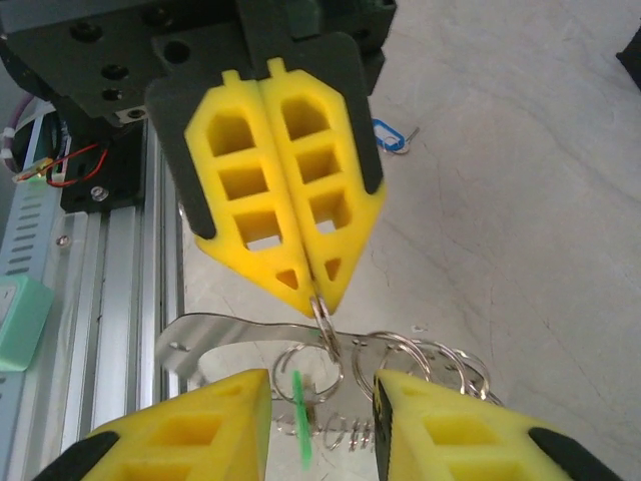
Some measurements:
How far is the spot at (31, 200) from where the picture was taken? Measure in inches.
That's 13.8 in.
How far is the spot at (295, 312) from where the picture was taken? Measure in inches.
That's 11.4 in.
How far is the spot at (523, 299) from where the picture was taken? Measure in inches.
That's 11.4 in.
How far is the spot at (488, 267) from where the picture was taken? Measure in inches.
That's 11.9 in.
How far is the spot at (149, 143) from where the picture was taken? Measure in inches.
That's 15.1 in.
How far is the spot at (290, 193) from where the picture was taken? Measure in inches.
That's 3.8 in.
